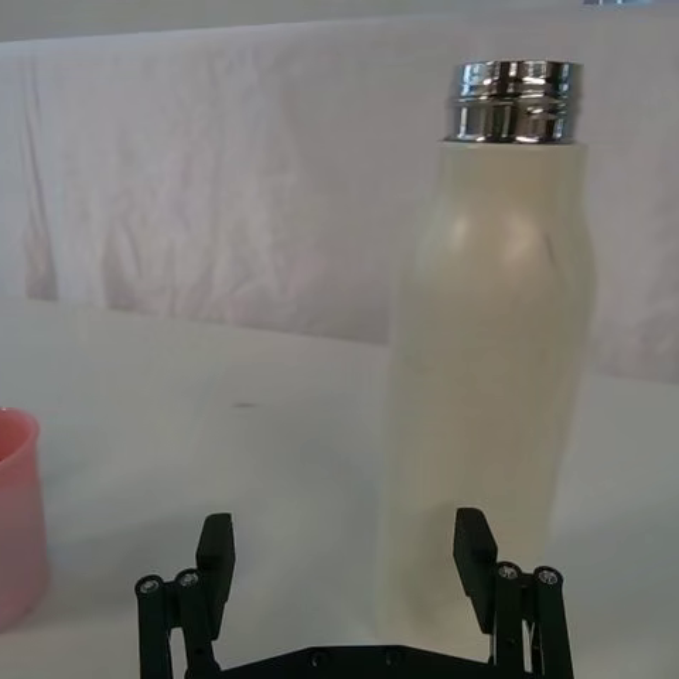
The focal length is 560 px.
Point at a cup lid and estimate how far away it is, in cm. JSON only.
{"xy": [515, 103], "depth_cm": 16.3}
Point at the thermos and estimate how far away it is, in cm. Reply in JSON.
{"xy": [495, 355], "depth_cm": 17.0}
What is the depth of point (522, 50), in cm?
49.9
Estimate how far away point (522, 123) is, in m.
0.163
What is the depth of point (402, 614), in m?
0.225
